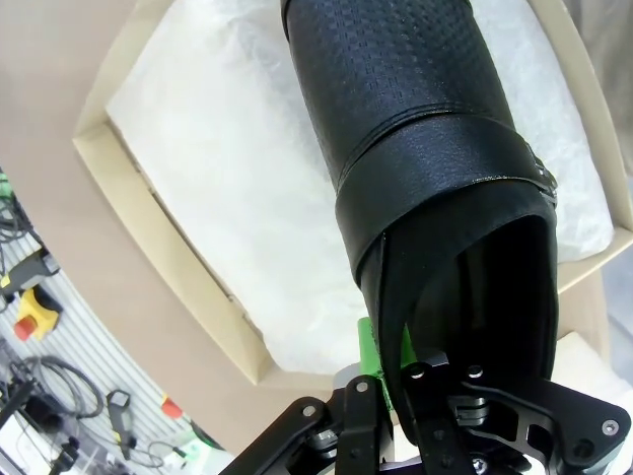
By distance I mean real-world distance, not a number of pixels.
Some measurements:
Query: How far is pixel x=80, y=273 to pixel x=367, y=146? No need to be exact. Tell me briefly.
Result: Close to 460mm.
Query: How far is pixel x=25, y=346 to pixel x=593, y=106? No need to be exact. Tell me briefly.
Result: Close to 1104mm.
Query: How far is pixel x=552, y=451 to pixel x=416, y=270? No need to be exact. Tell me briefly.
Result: Close to 63mm.
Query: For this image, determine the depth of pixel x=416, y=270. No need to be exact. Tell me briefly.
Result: 93mm, roughly.
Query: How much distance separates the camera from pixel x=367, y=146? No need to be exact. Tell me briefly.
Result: 105mm, roughly.
